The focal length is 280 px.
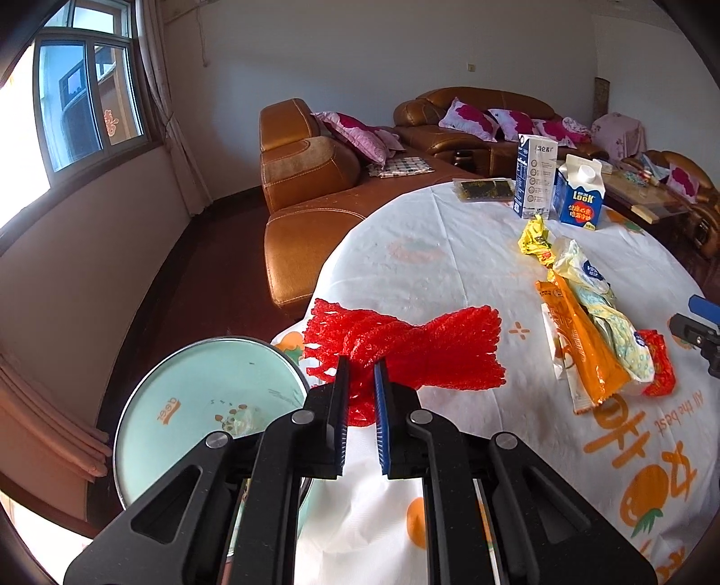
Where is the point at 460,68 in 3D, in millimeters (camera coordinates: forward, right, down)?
(2017, 1033, -2358)

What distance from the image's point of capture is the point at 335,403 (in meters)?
0.085

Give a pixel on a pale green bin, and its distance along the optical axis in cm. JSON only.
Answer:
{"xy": [198, 405], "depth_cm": 28.6}

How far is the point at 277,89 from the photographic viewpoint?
74.37 inches

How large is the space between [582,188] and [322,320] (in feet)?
1.455

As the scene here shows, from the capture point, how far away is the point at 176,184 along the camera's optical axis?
1.833 metres

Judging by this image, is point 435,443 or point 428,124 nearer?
point 435,443

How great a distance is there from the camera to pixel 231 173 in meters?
2.238

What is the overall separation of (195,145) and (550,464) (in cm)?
285.9

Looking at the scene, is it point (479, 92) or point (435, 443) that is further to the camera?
point (479, 92)

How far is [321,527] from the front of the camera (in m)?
0.148

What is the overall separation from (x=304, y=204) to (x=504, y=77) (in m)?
3.003

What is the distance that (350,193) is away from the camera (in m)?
1.090

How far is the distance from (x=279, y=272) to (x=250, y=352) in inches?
23.26

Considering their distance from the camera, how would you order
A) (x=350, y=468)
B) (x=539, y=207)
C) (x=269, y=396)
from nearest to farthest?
(x=350, y=468)
(x=269, y=396)
(x=539, y=207)

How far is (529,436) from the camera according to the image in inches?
5.51

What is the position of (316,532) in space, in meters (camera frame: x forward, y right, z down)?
(0.148, -0.033, 0.175)

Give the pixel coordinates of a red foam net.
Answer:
(405, 351)

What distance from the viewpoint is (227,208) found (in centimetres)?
235.7
